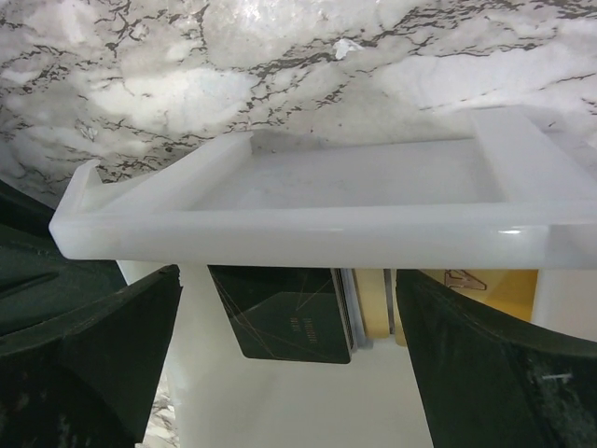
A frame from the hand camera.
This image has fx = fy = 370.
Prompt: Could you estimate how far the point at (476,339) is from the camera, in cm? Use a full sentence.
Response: Looking through the camera, the point at (476,339) is about 8.1 centimeters away.

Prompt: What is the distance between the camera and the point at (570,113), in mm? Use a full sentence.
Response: The z-distance from the camera to the point at (570,113) is 115 millimeters.

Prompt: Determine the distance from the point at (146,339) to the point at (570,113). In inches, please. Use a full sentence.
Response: The distance from the point at (146,339) to the point at (570,113) is 6.0 inches.

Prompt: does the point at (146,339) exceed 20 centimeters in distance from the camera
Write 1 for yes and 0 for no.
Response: 0

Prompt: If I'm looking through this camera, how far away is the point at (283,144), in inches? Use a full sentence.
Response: From the lens, the point at (283,144) is about 5.7 inches away.

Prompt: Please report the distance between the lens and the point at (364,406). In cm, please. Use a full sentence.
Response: From where the picture was taken, the point at (364,406) is about 17.5 centimeters away.

